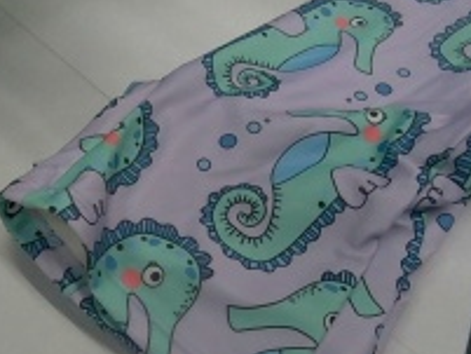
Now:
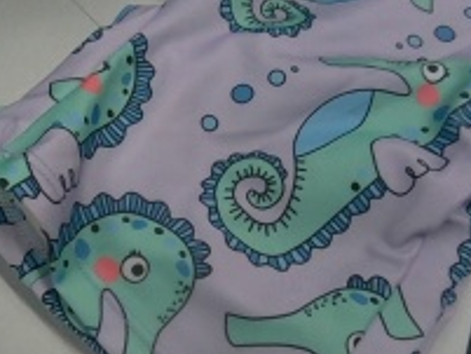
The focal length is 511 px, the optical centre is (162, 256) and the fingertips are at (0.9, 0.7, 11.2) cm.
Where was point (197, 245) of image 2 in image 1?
[201, 255]
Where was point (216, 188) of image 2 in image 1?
[213, 213]
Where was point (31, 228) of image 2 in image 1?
[68, 250]
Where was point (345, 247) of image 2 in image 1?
[318, 251]
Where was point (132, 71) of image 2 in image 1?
[141, 129]
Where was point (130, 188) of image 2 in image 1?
[145, 215]
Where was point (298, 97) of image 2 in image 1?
[272, 141]
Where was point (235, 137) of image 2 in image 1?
[225, 173]
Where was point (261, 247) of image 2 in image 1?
[251, 255]
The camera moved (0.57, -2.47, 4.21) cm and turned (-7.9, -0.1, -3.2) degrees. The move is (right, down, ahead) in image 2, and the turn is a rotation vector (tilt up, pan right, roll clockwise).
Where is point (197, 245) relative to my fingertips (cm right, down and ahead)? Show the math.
Match in image 1: (201, 255)
Lens distortion: small
Without the rotation = (201, 255) rotated by (7.9, 0.1, 3.2) degrees = (204, 186)
Parallax in y = 186 − 245 = -59 px
Pixels from centre = 186 − 256 = -70 px
Depth = (focal length × move down − pixels from centre × move ahead) / parallax = (511 × (-2.47) − (-70) × 4.21) / (-59) = (-1262.17 − (-294.7)) / (-59) = -967.47 / (-59) = 16.4 cm
Right of the camera = (x − centre x) × depth / focal length = (197 − 162) × 16.4 / 511 = 1.1 cm
Down from the camera = (y − centre y) × depth / focal length = (245 − 256) × 16.4 / 511 = -0.4 cm
Offset = (right, down, depth) − fingertips = (1.1, -0.4, 16.4) − (0.9, 0.7, 11.2) = (0.2, -1.1, 5.2) cm
Between the fingers? no
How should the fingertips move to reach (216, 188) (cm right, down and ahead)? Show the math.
Match in image 1: (213, 213)
Lens distortion: small
Without the rotation = (213, 213) rotated by (7.9, 0.1, 3.2) degrees = (219, 144)
Parallax in y = 144 − 188 = -44 px
Pixels from centre = 144 − 256 = -112 px
Depth = (focal length × move down − pixels from centre × move ahead) / parallax = (511 × (-2.47) − (-112) × 4.21) / (-44) = (-1262.17 − (-471.52)) / (-44) = -790.65 / (-44) = 18.0 cm
Right of the camera = (x − centre x) × depth / focal length = (216 − 162) × 18.0 / 511 = 1.9 cm
Down from the camera = (y − centre y) × depth / focal length = (188 − 256) × 18.0 / 511 = -2.4 cm
Offset = (right, down, depth) − fingertips = (1.9, -2.4, 18.0) − (0.9, 0.7, 11.2) = (1.0, -3.1, 6.8) cm
Between the fingers? no
